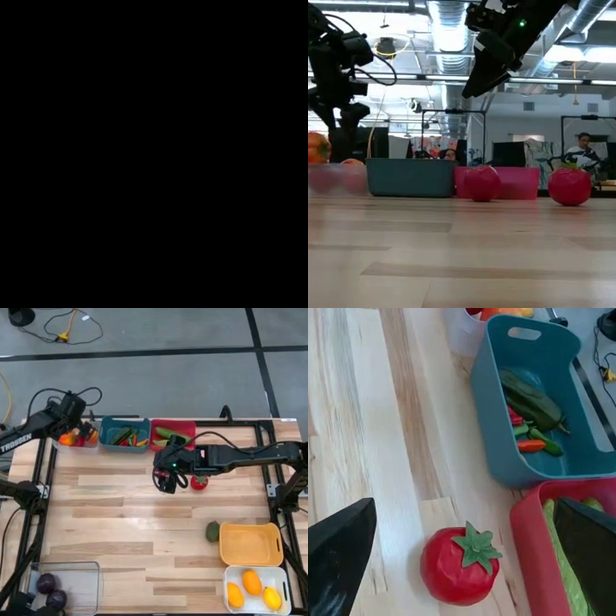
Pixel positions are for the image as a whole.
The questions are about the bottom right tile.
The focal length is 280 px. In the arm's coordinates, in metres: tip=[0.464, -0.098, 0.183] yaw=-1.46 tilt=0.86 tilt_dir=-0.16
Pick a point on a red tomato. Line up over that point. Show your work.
Red tomato: at (458, 565)
Spot straight below the gripper: (393, 564)
Gap right in the picture ~ 0.042 m
Gap up in the picture ~ -0.006 m
Picture right, in the arm's axes = (cos(yaw), sin(yaw)) = (cos(-1.46), sin(-1.46)) = (0.111, -0.994)
Picture up, in the arm's axes = (-sin(yaw), cos(yaw)) = (0.994, 0.111)
Move = gap right * picture right + gap up * picture up = 0.042 * (0.111, -0.994) + (-0.006) * (0.994, 0.111) = (-0.001, -0.042) m
Goal = tip + move = (0.464, -0.098) + (-0.001, -0.042) = (0.463, -0.140) m
Length of the move = sqrt((-0.001)**2 + (-0.042)**2) = 0.042 m
Already lined up (within 0.02 m)? 0.042 >= 0.02, so no
